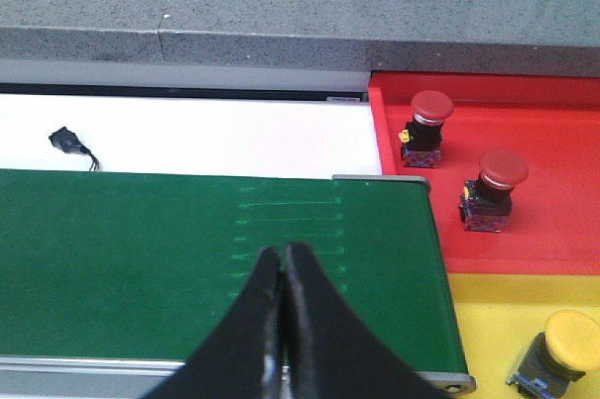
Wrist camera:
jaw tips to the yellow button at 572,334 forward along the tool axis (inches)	6
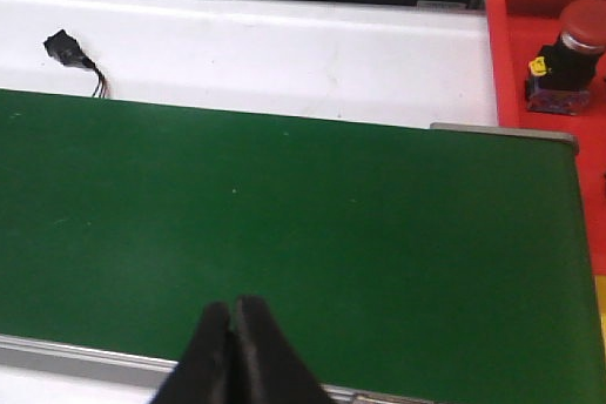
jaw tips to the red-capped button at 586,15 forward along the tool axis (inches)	10
